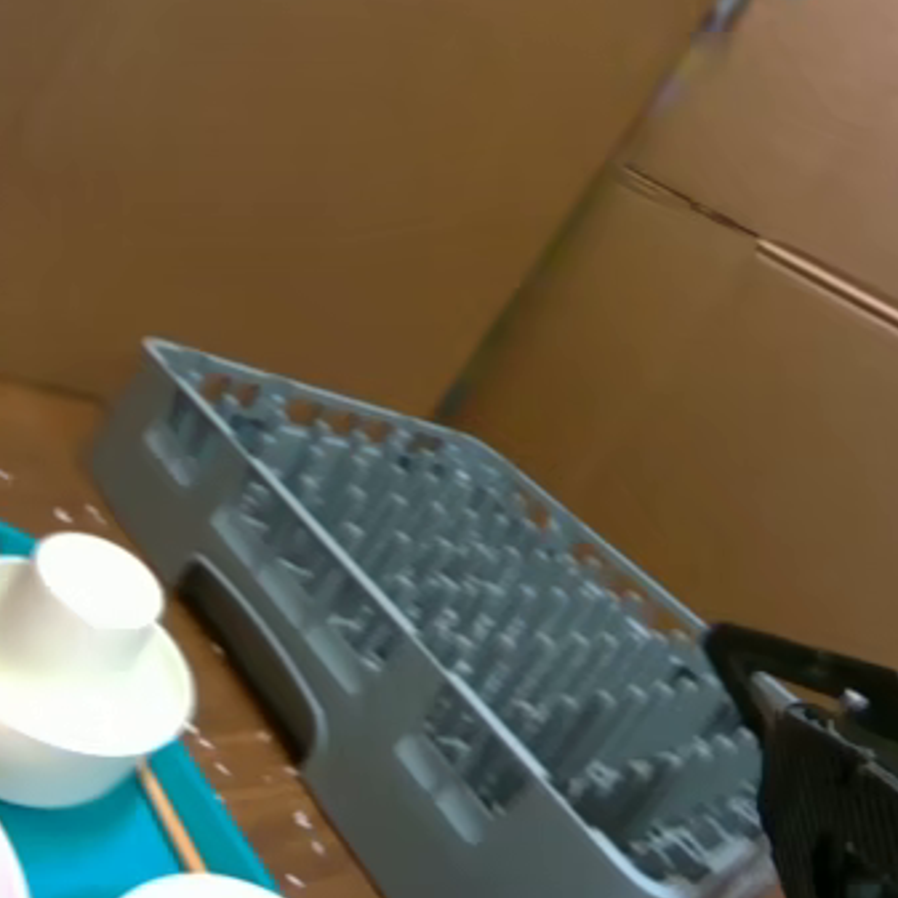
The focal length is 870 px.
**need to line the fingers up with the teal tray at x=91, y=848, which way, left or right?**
left

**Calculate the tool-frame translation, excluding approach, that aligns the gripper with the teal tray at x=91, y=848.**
105 mm to the left, 235 mm down

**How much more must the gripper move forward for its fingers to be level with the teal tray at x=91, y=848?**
168 mm

